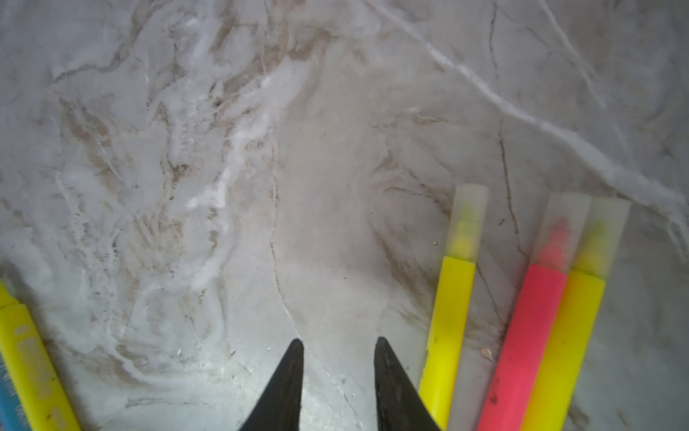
Q: The translucent pen cap at x=470, y=202: how long?
A. 4.5 in
B. 2.6 in
C. 1.5 in
D. 7.9 in
A: C. 1.5 in
Q: please estimate depth for the yellow pen at x=458, y=268
A. 7.3 in
B. 4.8 in
C. 11.1 in
D. 3.2 in
A: B. 4.8 in
Q: To pick up the translucent pen cap at x=470, y=202, how wide is it across?
A: 0.7 in
Q: Please give distance of the translucent pen cap at x=470, y=202 from the yellow pen at x=458, y=268.
A. 2.6 in
B. 1.3 in
A: B. 1.3 in
Q: Depth reading at the translucent pen cap at x=470, y=202?
A. 2.6 in
B. 10.0 in
C. 5.1 in
D. 1.3 in
A: C. 5.1 in
